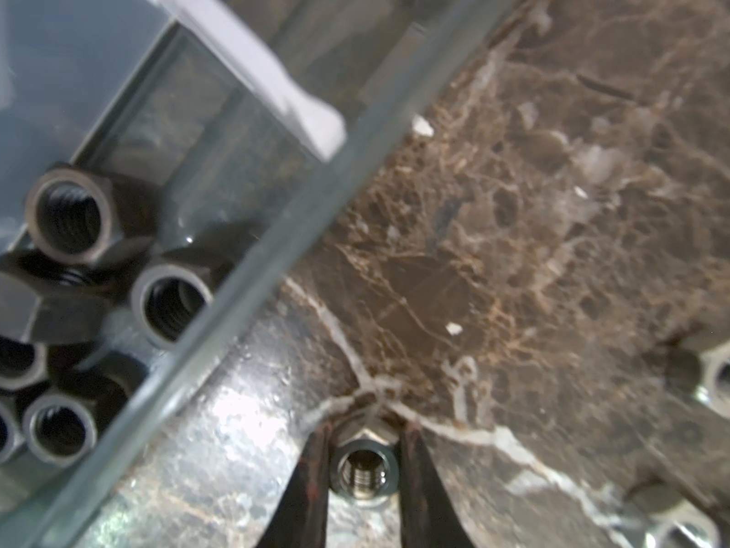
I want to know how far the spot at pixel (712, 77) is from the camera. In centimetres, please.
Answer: 8.5 cm.
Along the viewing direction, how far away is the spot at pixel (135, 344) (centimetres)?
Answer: 9.4 cm.
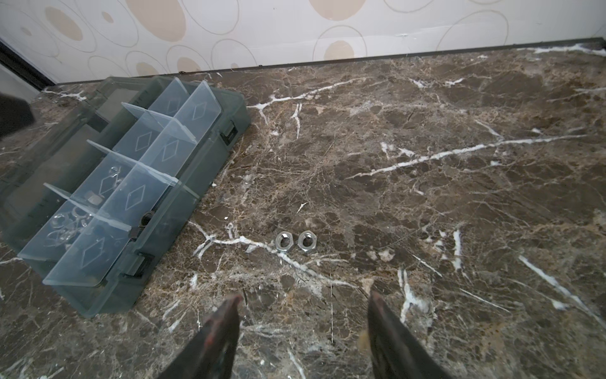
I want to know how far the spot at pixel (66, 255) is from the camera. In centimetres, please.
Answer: 22.7 cm.
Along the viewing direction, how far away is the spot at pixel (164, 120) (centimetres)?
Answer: 31.8 cm.
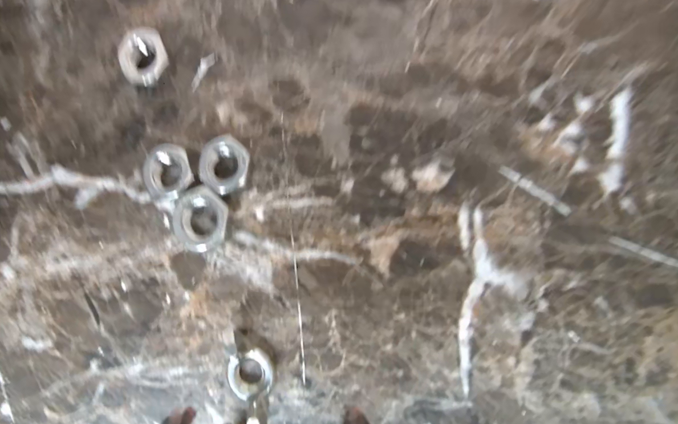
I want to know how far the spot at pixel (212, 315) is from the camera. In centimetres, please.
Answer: 16.1 cm.
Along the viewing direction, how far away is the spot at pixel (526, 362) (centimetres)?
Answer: 16.9 cm.
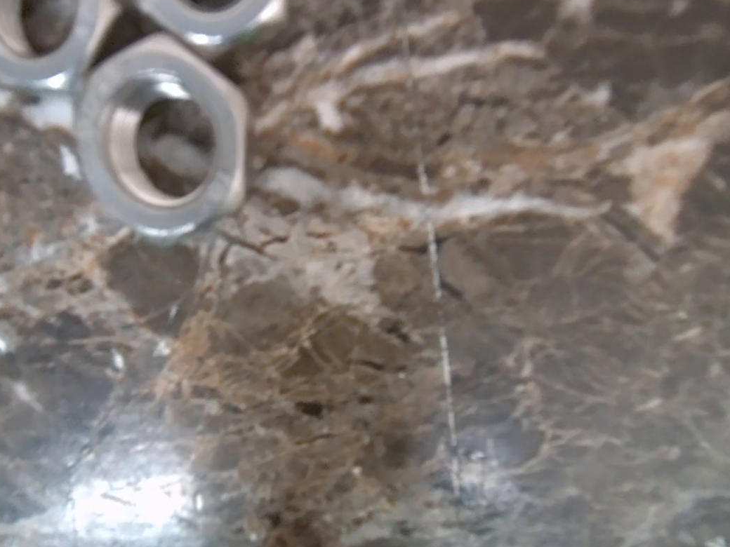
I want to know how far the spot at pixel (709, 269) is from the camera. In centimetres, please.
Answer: 8.9 cm.
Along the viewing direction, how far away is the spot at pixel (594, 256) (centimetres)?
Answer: 8.6 cm.
